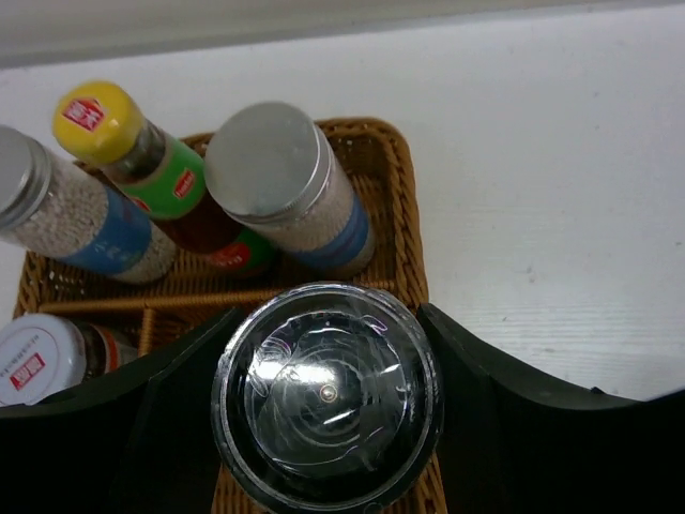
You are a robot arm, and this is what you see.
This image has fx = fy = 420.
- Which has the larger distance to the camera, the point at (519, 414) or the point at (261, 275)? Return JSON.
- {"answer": "point at (261, 275)"}
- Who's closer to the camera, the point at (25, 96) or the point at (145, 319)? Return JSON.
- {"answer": "point at (145, 319)"}
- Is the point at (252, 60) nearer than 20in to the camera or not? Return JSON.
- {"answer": true}
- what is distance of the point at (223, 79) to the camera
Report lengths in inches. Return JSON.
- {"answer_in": 16.4}
